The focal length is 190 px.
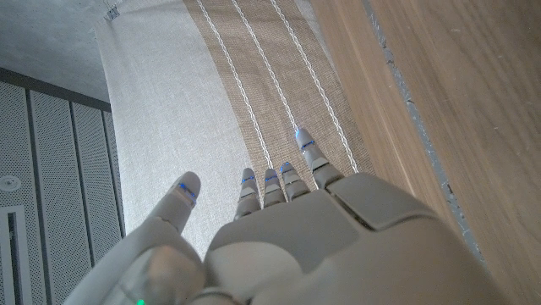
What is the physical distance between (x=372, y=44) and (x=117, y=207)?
1657 mm

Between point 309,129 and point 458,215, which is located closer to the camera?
point 458,215

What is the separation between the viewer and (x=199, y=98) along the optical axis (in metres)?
0.66

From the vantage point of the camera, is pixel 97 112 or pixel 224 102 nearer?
pixel 224 102

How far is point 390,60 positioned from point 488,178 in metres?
0.17

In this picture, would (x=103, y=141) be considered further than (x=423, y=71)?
Yes

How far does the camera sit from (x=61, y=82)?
1.21 meters

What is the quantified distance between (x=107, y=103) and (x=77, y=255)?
1.01m

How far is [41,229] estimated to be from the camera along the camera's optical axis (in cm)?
97.9

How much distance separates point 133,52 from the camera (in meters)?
0.77

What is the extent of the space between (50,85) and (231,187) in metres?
1.48

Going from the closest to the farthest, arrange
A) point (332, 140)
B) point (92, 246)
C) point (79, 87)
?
point (332, 140)
point (92, 246)
point (79, 87)

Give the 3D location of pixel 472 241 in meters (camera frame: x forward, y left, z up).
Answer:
(0.225, -0.244, -0.091)

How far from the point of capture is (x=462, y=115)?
181 millimetres

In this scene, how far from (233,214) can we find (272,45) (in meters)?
0.50

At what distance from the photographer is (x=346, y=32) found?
1.266ft

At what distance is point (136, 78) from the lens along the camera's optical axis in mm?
748

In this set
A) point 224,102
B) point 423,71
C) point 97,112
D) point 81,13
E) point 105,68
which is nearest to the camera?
point 423,71

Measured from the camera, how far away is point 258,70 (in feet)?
2.00

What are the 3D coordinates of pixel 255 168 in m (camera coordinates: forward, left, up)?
(0.565, 0.032, -0.030)

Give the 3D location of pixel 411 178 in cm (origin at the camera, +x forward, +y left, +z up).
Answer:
(31.6, -24.2, -3.3)

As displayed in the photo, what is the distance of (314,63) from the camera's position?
1.847 ft

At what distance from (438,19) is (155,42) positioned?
34.54 inches
